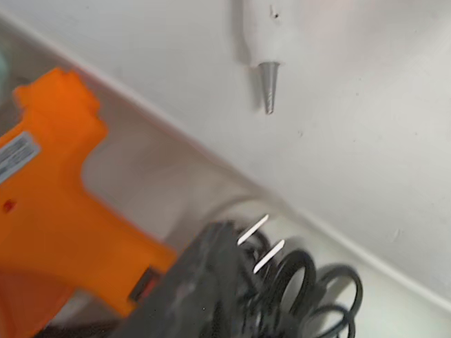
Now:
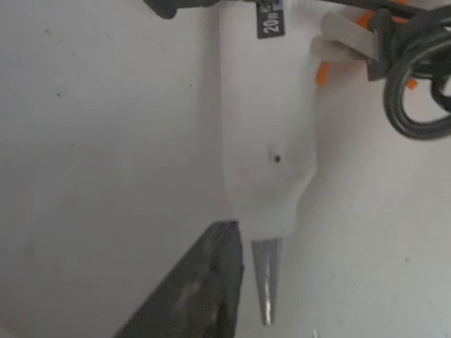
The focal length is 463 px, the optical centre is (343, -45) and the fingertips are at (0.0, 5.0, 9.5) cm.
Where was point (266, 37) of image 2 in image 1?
out of view
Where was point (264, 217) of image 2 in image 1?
[267, 48]
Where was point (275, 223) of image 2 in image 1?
[275, 52]
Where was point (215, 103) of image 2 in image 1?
[235, 4]
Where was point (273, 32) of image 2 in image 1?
out of view
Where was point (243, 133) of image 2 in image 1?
[255, 3]
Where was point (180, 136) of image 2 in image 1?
[211, 23]
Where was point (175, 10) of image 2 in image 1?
out of view
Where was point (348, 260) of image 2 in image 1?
[318, 88]
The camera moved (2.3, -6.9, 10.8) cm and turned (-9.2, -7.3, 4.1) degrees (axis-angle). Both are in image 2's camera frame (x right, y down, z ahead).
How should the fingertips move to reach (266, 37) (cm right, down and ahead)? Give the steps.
Same point in image 1: out of view, so can't triangulate
Depth by eye ~ 15.7 cm
Right of the camera ~ -2.6 cm
Down from the camera ~ 2.6 cm
From the fingertips = (right, down, depth) - fingertips = (-2.6, 2.6, 15.7) - (0.0, 5.0, 9.5) = (-2.6, -2.4, 6.2) cm
Would closing now pinch that exact spot? no
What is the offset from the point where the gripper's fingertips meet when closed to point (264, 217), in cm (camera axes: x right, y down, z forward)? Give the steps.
Same point in image 1: (267, 48)
Lens distortion: small
Without the rotation = (267, 48) rotated by (9.2, 7.3, -4.1) degrees = (332, -25)
Parallax in y = -25 - 217 = -242 px
Pixels from centre = -25 - (-45) = 20 px
Depth = (focal length * move down - pixels from centre * move ahead) / parallax = (463 * (-6.9) - 20 * 10.8) / (-242) = (-3194.7 - 216) / (-242) = -3410.7 / (-242) = 14.1 cm
Right of the camera ~ -2.4 cm
Down from the camera ~ 7.5 cm
From the fingertips = (right, down, depth) - fingertips = (-2.4, 7.5, 14.1) - (0.0, 5.0, 9.5) = (-2.4, 2.5, 4.6) cm
Would closing now pinch that exact spot? no
